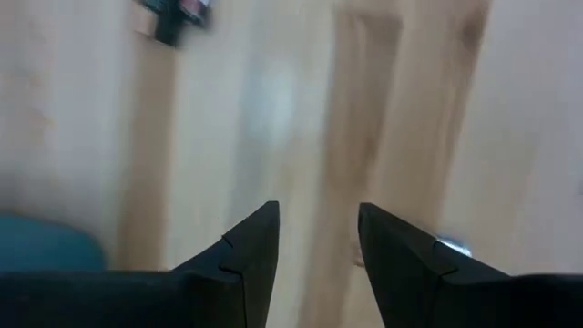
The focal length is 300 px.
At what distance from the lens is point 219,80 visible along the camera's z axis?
183 millimetres

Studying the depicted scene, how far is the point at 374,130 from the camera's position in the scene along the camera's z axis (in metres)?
0.177

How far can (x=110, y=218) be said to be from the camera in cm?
20.7

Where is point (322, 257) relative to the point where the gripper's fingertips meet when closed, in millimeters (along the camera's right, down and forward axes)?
(8, 40, 84)

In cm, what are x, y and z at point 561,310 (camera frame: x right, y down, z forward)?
(3.3, 1.8, 3.6)

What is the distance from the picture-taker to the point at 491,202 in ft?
0.578

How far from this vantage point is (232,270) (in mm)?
61

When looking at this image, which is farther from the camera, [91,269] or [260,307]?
[91,269]

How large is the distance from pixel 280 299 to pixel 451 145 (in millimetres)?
149

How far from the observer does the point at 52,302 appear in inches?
1.39

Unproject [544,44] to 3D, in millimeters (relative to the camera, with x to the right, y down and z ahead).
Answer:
(136, -67, 159)

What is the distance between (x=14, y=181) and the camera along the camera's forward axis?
0.211m

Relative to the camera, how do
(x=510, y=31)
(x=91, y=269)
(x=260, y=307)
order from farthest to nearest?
(x=91, y=269) > (x=510, y=31) > (x=260, y=307)

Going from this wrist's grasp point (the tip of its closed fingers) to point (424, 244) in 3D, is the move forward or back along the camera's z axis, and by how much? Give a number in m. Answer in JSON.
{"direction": "back", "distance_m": 0.037}

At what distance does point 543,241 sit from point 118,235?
0.277 m

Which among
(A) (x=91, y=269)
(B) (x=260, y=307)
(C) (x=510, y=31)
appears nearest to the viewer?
(B) (x=260, y=307)

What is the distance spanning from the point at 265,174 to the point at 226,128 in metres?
0.038

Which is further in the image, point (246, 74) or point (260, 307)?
point (246, 74)

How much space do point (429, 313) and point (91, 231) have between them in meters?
0.230

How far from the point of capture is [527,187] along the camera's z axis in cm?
17.2

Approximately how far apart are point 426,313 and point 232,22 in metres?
0.177

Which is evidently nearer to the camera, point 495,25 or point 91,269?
point 495,25

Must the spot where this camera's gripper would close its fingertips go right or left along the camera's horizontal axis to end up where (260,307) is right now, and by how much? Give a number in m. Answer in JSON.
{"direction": "left", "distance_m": 0.019}

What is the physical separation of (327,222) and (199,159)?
9.3 cm

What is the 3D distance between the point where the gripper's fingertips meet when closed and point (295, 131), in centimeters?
8.4

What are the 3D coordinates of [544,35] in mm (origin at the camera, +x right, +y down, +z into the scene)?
(136, -71, 159)

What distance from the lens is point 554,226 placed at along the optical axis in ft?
0.571
